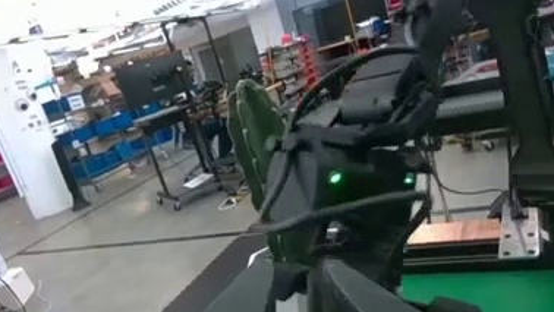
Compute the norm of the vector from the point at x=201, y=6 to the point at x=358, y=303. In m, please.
7.4 m or so.

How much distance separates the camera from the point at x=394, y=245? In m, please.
Roughly 0.4 m from the viewpoint.

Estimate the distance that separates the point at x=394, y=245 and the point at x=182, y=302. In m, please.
Best guess: 3.2 m.

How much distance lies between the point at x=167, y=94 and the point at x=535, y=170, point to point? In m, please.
roughly 5.8 m

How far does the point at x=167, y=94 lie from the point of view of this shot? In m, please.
Somewhere near 6.1 m.

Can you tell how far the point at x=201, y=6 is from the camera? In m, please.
7.1 m.

